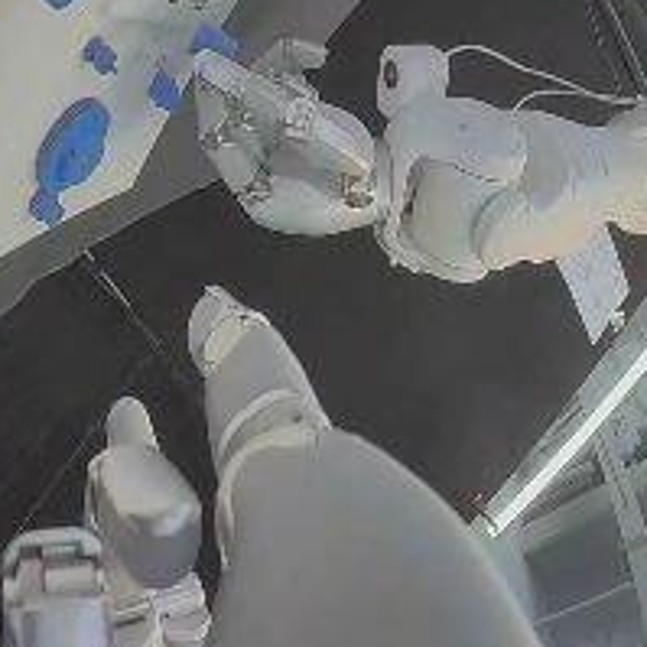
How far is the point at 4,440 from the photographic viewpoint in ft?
2.16

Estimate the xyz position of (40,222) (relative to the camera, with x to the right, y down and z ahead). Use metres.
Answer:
(-0.223, -0.079, 0.313)

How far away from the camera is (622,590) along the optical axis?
84.61 inches

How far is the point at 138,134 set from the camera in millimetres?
385

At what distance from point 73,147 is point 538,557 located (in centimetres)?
315.0

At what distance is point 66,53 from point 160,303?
84.4 cm

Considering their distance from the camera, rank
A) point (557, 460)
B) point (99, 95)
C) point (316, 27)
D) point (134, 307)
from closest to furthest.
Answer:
point (99, 95) → point (316, 27) → point (134, 307) → point (557, 460)

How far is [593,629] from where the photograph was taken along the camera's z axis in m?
2.14

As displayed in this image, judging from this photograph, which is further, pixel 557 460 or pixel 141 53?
pixel 557 460

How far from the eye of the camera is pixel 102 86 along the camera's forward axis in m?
0.28

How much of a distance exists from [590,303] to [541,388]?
249 millimetres

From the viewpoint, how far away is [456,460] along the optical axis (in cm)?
113.0

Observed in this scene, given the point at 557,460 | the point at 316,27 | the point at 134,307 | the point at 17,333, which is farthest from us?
the point at 557,460

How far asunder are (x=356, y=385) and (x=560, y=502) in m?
2.35

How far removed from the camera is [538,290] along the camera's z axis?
112.6 cm

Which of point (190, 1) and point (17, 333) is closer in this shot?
point (190, 1)

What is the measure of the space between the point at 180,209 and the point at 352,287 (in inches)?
16.82

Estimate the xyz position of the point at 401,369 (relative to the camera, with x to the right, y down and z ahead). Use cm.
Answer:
(19.4, 8.6, 109.1)

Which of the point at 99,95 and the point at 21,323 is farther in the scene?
the point at 21,323

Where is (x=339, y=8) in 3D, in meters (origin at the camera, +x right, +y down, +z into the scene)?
(0.034, -0.386, 0.633)

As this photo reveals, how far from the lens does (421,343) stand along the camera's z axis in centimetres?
109.2

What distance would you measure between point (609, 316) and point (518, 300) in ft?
1.10

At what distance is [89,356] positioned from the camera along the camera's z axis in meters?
0.90
